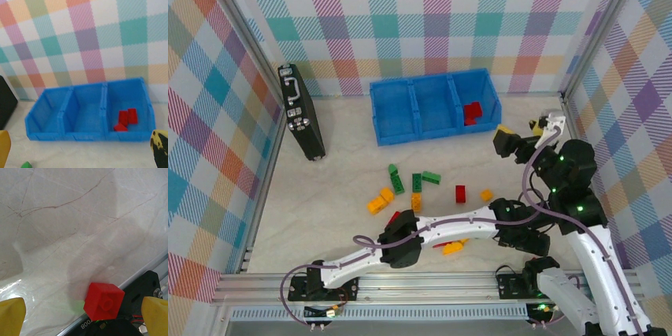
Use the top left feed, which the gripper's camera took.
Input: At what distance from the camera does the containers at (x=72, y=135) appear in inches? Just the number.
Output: 19.4
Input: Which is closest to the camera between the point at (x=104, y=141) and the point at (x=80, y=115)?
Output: point at (x=104, y=141)
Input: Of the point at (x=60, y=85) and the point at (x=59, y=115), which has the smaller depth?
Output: point at (x=59, y=115)
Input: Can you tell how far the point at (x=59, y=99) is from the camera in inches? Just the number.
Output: 28.0
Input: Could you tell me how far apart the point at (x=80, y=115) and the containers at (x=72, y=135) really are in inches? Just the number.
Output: 6.1
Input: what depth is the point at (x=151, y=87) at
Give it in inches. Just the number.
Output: 23.6
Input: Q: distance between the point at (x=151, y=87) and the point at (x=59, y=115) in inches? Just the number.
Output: 15.4
